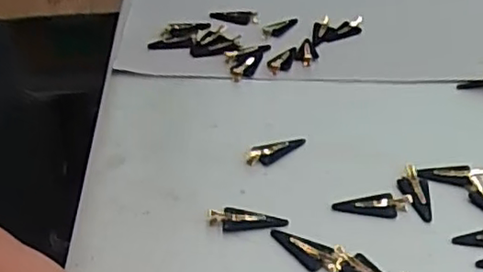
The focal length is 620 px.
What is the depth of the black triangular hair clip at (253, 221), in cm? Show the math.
Edges: (207, 220), (287, 220)
Physical size ≈ 6.2 cm
Size in the image = 287 - 207 = 80 px
Depth = focal length × physical size / size in the image = 620 × 6.2 / 80 = 48.0 cm
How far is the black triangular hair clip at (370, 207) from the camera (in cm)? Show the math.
Edges: (333, 204), (406, 210)
Physical size ≈ 5.9 cm
Size in the image = √((406 - 333)² + (210 - 204)²) = 73 px
Depth = focal length × physical size / size in the image = 620 × 5.9 / 73 = 50.1 cm
